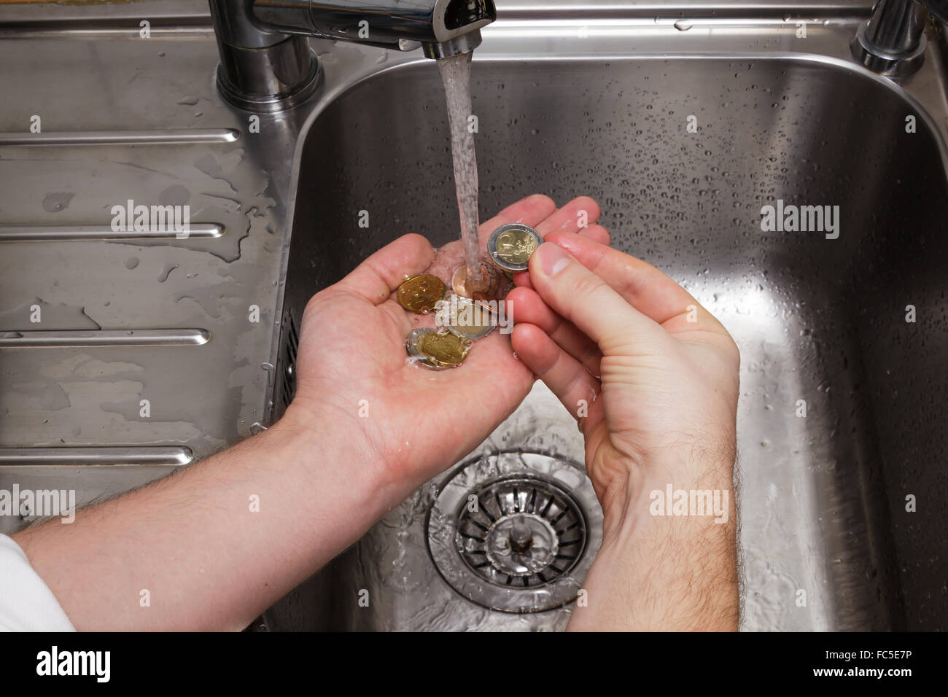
the coin located at (436, 348) to the pile of coins located at (464, 299) straight line:
3.8cm
sensor-to-coin located at (436, 348) distance:
57.8cm
the pile of coins/point (68, 589) closer to camera:
point (68, 589)
measured depth of point (22, 115):
63.4cm
point (55, 213) camera range:
60.1cm
